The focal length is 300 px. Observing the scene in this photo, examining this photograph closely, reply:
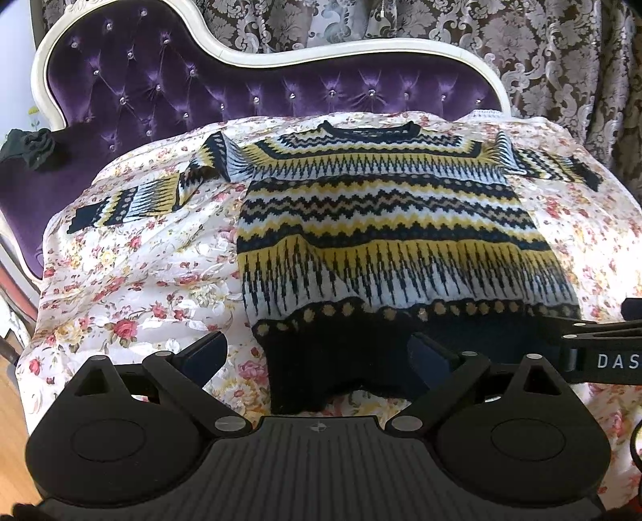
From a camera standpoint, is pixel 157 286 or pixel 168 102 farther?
pixel 168 102

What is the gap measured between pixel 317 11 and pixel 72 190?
685 mm

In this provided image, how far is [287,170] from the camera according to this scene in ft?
1.383

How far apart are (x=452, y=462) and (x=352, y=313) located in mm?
194

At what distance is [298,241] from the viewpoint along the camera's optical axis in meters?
0.296

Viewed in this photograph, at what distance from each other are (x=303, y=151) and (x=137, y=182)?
1.023 ft

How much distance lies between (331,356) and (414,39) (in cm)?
73.3

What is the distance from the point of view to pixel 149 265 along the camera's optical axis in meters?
0.321

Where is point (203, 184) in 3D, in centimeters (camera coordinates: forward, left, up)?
(42.8, 17.6, 13.2)

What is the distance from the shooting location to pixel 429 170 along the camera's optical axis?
0.403 metres

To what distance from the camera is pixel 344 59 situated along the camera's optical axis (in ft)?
1.898

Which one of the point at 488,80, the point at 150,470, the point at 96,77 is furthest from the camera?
the point at 488,80

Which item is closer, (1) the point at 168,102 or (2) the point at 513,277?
(2) the point at 513,277

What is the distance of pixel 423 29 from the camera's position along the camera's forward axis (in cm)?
52.2

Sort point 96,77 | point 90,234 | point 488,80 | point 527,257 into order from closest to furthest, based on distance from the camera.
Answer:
1. point 527,257
2. point 90,234
3. point 96,77
4. point 488,80

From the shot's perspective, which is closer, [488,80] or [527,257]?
[527,257]

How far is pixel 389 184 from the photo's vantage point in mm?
360

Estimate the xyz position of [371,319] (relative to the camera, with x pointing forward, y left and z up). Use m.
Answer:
(0.235, -0.043, -0.040)

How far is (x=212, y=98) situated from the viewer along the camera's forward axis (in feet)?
2.060

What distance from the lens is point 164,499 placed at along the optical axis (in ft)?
0.117

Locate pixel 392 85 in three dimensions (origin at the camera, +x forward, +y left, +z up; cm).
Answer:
(59.5, -17.6, 43.2)

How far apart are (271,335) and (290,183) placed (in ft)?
0.733

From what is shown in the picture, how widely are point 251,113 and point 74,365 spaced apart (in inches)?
27.07
